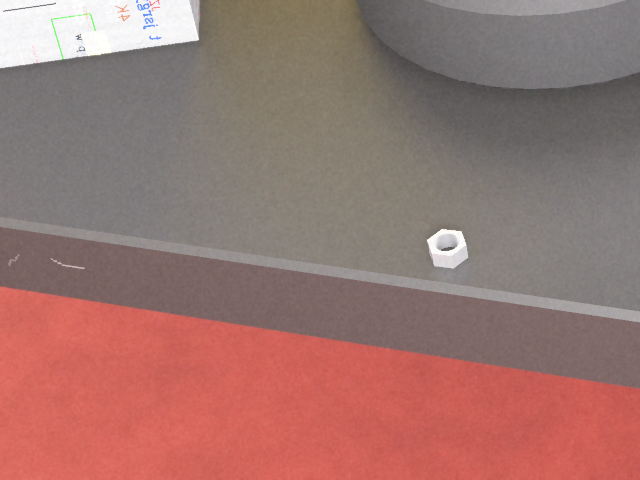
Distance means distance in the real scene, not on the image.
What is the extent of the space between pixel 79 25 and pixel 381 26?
0.310 ft

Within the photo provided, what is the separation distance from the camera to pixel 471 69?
2.194 ft

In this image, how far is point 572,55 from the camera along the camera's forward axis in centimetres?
65.6

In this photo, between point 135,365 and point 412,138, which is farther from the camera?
point 135,365

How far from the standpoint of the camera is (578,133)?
0.66 metres

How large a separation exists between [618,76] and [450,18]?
0.05 metres

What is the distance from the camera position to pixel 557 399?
154.7 cm

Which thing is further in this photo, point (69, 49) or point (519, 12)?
point (69, 49)

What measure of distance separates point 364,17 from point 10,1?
0.11 m

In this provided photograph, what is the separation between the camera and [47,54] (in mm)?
716

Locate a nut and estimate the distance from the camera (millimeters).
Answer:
(445, 242), 628 millimeters

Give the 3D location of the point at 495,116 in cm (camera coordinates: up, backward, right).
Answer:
(3.6, -66.6, 5.1)

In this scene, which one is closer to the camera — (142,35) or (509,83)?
(509,83)

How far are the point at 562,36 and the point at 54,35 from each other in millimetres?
162

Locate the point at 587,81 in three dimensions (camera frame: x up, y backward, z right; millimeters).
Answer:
(46, -663, 77)

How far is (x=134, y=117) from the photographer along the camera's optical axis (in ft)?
2.27

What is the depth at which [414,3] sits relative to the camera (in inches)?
26.14

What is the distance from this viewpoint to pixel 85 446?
1.58 m
